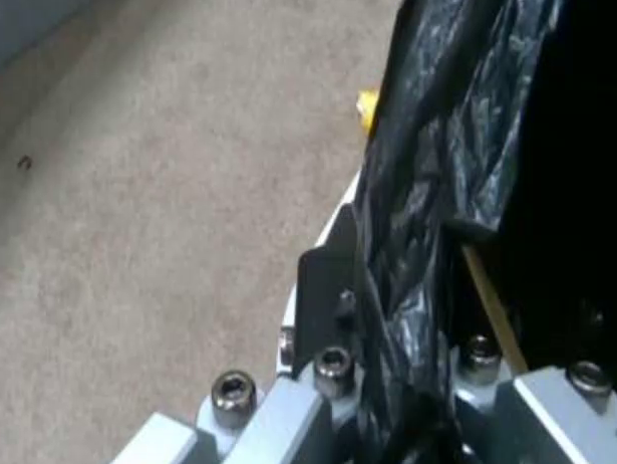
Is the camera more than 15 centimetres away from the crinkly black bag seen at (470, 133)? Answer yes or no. no
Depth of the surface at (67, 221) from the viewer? Somewhere near 52.1 centimetres.
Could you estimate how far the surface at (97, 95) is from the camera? Somewhere near 58.9 centimetres.
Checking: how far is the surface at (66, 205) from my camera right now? Maybe 53.0 centimetres.
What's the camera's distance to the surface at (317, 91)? It's about 55.0 centimetres away.
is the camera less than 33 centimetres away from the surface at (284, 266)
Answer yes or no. no
